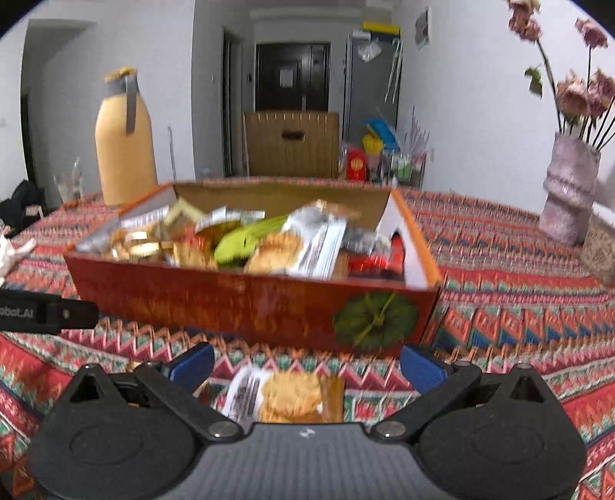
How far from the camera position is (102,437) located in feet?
0.138

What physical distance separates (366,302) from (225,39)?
397.4cm

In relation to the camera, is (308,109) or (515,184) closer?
(515,184)

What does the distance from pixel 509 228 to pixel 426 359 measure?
1.742 ft

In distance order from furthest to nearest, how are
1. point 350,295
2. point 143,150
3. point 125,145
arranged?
point 143,150 → point 125,145 → point 350,295

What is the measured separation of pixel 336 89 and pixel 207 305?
479.5 centimetres

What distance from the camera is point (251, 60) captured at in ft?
11.612

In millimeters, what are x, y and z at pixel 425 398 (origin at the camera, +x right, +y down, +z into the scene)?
(32, 33, 68)

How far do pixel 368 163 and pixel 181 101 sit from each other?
1.872 metres

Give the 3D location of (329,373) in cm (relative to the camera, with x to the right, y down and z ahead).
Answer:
(1.5, 6.9, 19.7)

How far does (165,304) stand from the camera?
0.204 m

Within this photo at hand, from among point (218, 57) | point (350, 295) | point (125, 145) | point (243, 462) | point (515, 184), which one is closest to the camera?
point (243, 462)

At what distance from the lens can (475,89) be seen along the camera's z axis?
0.974 meters

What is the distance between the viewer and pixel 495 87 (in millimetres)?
809

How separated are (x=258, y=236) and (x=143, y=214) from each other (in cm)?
18.3

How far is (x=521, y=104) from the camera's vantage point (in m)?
0.672

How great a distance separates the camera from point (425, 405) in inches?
2.53

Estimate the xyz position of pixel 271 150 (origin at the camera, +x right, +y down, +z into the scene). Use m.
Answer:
(-0.147, -0.507, 1.059)

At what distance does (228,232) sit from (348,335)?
179 mm

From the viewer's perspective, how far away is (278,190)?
37.3cm

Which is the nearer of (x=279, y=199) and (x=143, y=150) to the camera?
(x=279, y=199)

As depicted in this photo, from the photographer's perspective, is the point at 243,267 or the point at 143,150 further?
the point at 143,150

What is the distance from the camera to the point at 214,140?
2932mm
